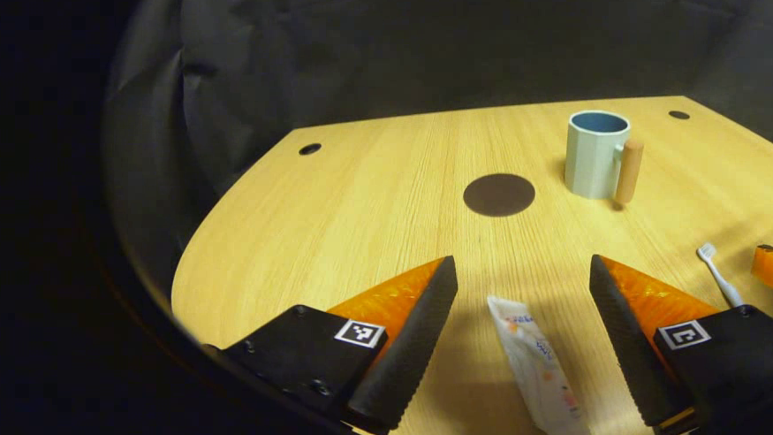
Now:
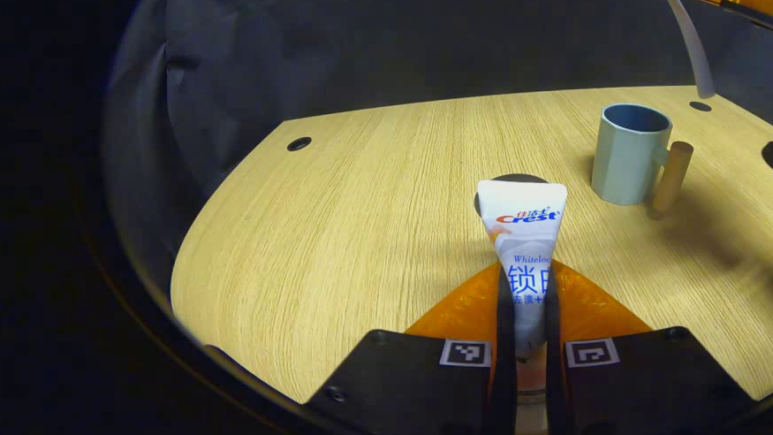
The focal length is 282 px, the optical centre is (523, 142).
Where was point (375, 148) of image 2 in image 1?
[378, 153]
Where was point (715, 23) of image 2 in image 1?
[693, 36]
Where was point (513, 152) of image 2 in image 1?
[500, 155]
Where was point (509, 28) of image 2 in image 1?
[498, 47]
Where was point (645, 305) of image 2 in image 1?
hidden
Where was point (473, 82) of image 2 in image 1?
[466, 96]
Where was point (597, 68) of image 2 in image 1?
[581, 82]
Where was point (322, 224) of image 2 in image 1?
[329, 213]
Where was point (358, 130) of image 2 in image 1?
[362, 137]
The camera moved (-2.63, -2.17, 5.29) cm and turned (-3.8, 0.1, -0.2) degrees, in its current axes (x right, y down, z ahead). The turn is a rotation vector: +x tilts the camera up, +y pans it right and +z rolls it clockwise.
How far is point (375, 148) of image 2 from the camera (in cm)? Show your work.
Same point in image 1: (378, 153)
Lens distortion: too large to triangulate
Depth: about 40.9 cm
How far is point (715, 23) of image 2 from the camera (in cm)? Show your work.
Same point in image 1: (693, 36)
Lens distortion: too large to triangulate
Depth: about 52.6 cm
